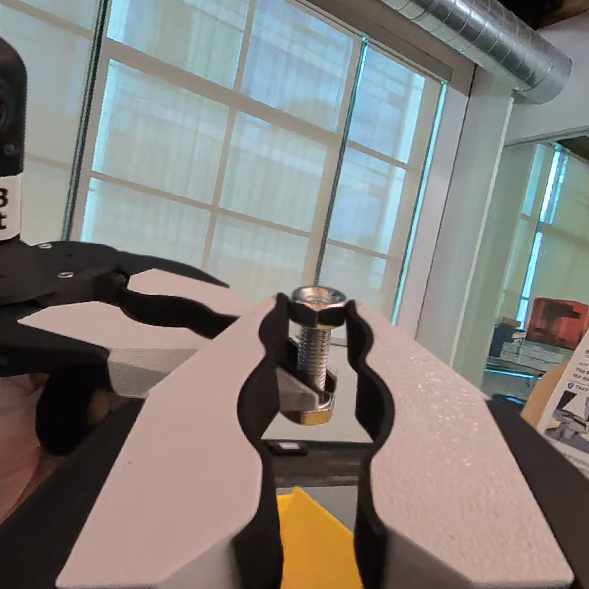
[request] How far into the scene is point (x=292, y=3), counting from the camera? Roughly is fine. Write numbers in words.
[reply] Eleven feet
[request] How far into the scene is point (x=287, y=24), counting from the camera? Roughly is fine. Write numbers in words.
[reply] Eleven feet
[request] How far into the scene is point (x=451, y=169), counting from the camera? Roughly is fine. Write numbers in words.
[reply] Thirteen feet
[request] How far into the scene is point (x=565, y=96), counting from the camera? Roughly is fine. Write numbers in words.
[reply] Eleven feet
